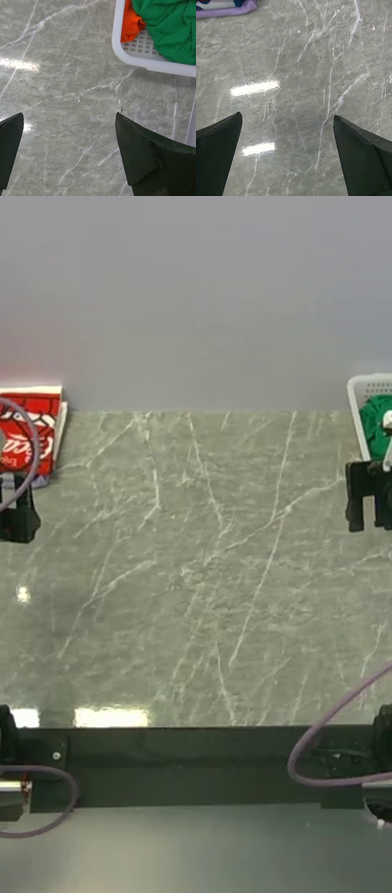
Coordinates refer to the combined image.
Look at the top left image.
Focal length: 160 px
Where is the orange t-shirt at (130,22) left-right relative to the gripper fingers, and how far?
Answer: right 108 mm
The green t-shirt at (173,28) sits on which side of the fingers, left or right?
Answer: right
What is the projected distance from the fingertips to the orange t-shirt at (130,22) along the approach direction?
Answer: ~217 mm
